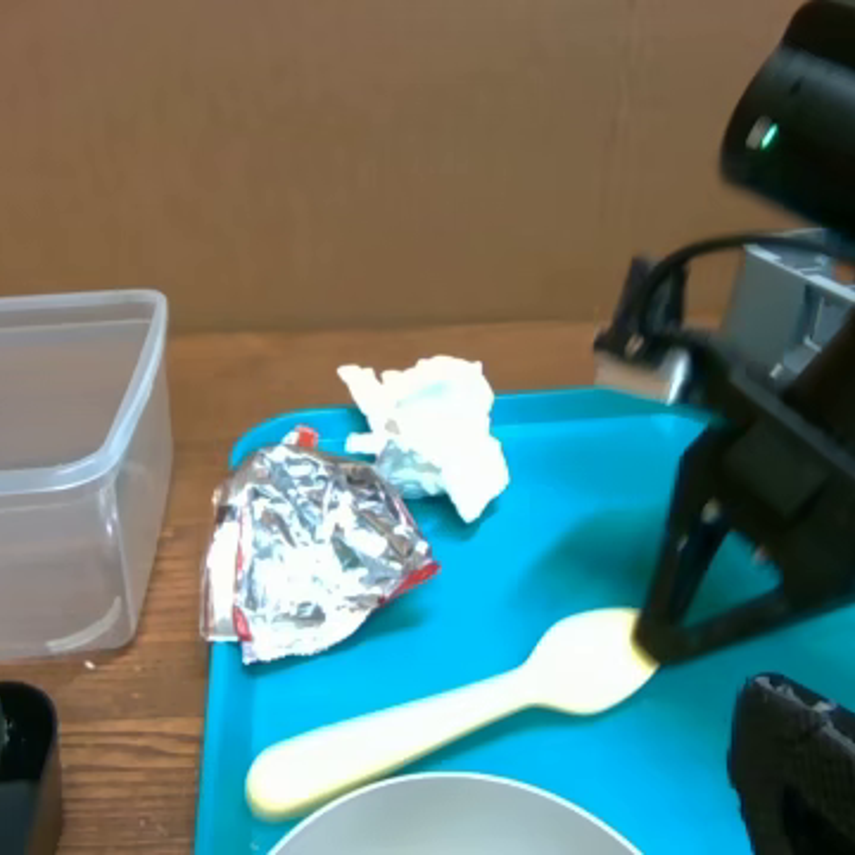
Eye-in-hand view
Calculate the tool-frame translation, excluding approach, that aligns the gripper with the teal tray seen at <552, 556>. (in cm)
right by 8.7 cm and down by 14.4 cm
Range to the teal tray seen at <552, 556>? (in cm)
36.8 cm
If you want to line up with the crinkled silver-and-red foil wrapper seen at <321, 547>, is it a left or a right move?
left
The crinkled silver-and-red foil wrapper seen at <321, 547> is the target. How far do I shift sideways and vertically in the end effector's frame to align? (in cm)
left by 2.0 cm and down by 11.2 cm
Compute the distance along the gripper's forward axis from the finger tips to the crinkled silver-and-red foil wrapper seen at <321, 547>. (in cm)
19.6 cm
